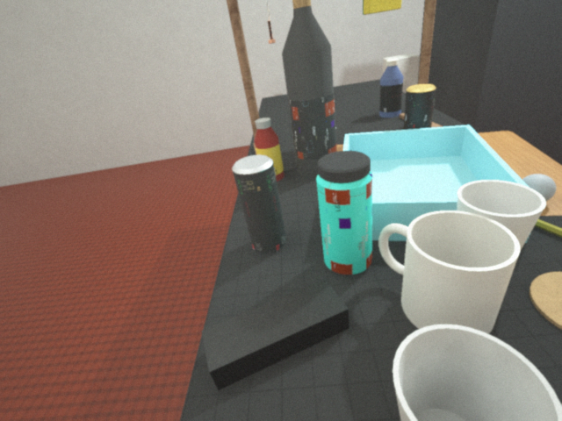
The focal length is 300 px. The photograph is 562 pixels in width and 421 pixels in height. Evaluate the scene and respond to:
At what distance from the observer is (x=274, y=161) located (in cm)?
60.5

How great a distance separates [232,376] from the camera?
27.3 cm

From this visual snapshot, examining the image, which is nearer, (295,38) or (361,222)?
(361,222)

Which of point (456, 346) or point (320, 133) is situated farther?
point (320, 133)

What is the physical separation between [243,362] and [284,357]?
0.137 ft

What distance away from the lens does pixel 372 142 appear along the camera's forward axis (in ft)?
2.021

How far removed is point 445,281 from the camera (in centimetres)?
24.7

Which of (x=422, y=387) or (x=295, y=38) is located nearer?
(x=422, y=387)

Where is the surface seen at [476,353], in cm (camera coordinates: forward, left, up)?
(19.9, -13.1, -9.6)

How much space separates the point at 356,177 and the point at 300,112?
296 millimetres

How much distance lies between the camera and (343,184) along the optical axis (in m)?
0.303

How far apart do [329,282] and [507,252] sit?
0.594 feet

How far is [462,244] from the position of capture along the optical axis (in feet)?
1.015

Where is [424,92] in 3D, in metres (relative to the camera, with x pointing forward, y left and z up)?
(0.560, -0.271, 0.223)

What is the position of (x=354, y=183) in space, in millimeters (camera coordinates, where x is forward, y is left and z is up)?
(303, -75, 27)

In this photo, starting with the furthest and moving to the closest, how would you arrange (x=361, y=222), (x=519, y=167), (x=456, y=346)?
(x=519, y=167) > (x=361, y=222) > (x=456, y=346)

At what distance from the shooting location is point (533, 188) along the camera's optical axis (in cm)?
41.5

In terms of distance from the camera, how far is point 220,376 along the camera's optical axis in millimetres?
267

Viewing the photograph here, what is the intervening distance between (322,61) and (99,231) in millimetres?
2450

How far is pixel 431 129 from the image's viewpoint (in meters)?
0.578

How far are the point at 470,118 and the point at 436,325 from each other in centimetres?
154.3

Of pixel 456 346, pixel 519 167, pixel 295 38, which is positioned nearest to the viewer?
pixel 456 346
